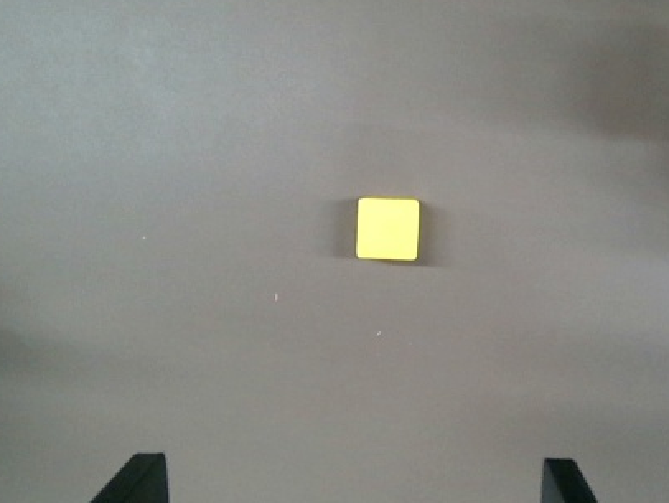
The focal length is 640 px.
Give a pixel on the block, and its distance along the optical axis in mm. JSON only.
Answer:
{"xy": [388, 228], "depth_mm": 521}

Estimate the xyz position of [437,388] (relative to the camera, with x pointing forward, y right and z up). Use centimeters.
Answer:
(58.1, 9.5, -12.6)

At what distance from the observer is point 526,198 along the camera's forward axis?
1.811 ft

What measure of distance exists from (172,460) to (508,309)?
1.132 feet

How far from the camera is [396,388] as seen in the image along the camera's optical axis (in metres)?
0.586

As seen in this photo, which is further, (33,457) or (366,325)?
(33,457)

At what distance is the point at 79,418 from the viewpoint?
0.626 m

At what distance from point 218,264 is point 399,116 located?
0.211 metres

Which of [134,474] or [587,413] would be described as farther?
[587,413]

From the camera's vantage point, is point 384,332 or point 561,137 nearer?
point 561,137

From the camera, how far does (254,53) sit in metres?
0.567

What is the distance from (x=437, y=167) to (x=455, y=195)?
0.097ft

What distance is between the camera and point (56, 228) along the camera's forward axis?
607mm

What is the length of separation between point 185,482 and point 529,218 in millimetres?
405

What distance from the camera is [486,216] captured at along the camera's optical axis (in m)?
0.558

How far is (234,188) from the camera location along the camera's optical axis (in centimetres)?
58.3

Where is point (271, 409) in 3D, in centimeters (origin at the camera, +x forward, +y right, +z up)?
(60.3, -5.7, -14.7)

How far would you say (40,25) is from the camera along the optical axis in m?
0.587
